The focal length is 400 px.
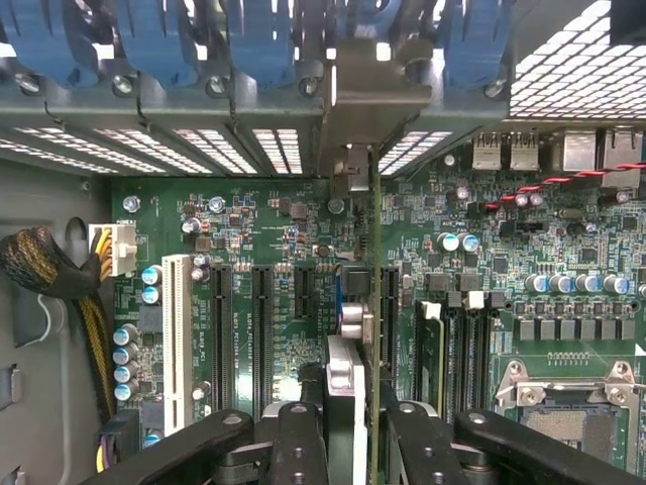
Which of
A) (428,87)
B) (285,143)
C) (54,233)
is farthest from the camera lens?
(54,233)

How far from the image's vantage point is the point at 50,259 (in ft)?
0.421

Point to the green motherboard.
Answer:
[252,253]

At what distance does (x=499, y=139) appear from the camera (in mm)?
178

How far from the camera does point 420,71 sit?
3.37 inches

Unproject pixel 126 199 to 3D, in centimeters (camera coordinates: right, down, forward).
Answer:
(-9.4, -2.3, 19.1)

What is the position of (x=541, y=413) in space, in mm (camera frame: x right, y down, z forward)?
(111, 84, 199)

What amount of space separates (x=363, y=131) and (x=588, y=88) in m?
0.082

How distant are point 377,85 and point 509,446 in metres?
0.085

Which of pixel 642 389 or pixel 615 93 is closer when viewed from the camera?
pixel 615 93

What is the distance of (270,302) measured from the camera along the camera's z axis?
194 millimetres

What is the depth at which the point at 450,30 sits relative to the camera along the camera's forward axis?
0.073m

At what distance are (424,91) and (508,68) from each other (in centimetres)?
2.0

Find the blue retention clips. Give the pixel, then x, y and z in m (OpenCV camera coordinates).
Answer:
(160,41), at (-0.030, -0.038, 0.073)

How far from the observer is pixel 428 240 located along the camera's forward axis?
19.6 cm

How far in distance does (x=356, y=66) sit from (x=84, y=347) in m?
0.176

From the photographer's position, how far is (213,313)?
0.193 meters

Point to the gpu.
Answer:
(348, 375)

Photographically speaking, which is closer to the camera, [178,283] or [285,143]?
[285,143]

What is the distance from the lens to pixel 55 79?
7.9 cm
